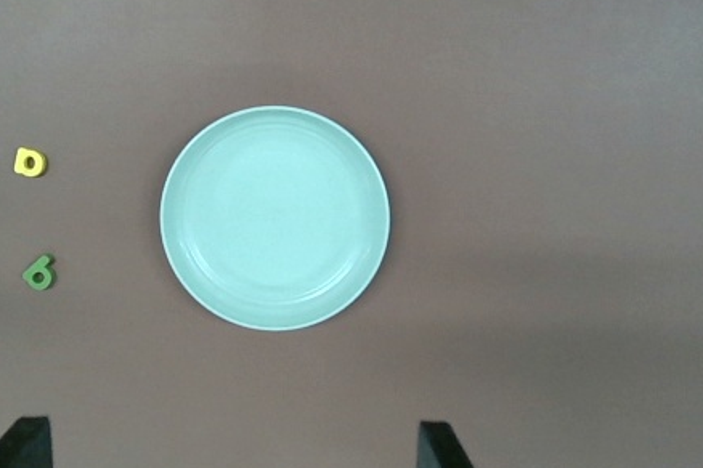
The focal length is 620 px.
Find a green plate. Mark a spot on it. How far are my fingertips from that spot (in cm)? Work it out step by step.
Where the fingertips would meet: at (240, 435), depth ≈ 16.4 cm
Green plate: at (275, 217), depth ≈ 55.9 cm
Ahead = object depth − fingertip depth = 55.9 − 16.4 = 39.5 cm
Right of the fingertips ≈ 0.5 cm
Down from the fingertips ≈ -5.3 cm
Distance = √(ahead² + right² + down²) = √(39.5² + 0.5² + (-5.3)²) = 39.9 cm
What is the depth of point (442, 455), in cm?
12.8
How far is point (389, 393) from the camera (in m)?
0.588
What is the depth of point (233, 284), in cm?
56.8
